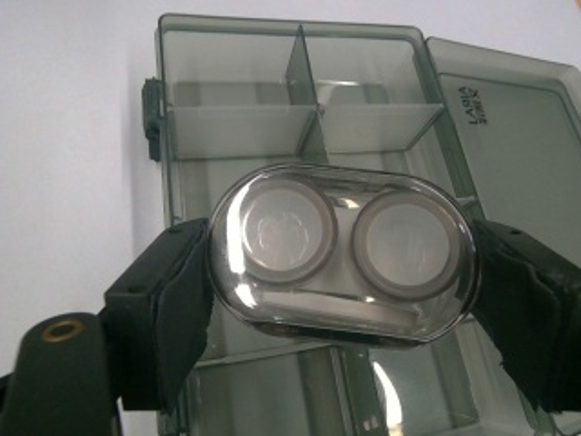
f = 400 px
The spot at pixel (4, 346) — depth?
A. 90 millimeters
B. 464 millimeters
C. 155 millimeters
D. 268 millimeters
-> C
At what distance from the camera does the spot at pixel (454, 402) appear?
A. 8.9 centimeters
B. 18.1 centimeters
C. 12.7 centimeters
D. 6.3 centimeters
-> B
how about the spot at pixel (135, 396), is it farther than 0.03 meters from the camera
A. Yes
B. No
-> A
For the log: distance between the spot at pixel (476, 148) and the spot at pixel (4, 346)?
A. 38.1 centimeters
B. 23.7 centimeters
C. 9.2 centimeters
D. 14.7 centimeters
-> B
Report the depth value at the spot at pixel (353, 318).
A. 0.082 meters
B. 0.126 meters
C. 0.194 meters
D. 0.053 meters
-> A
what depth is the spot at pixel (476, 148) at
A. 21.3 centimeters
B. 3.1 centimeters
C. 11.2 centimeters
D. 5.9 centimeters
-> A
